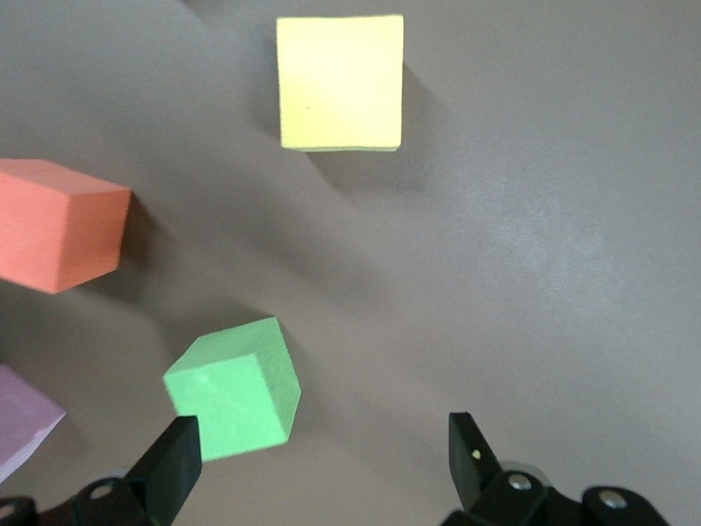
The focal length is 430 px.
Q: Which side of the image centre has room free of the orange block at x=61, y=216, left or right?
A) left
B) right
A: B
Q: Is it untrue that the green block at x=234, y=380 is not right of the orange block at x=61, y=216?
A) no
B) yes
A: B
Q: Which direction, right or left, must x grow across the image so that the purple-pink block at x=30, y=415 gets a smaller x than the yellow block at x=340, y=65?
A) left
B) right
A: B
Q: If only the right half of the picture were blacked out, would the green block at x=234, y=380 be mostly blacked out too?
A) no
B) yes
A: A
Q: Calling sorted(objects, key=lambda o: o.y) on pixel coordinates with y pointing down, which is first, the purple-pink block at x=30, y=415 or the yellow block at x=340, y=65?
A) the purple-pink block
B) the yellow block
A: B
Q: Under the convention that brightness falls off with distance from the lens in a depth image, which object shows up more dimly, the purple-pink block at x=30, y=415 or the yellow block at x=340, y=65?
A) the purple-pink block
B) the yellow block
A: A
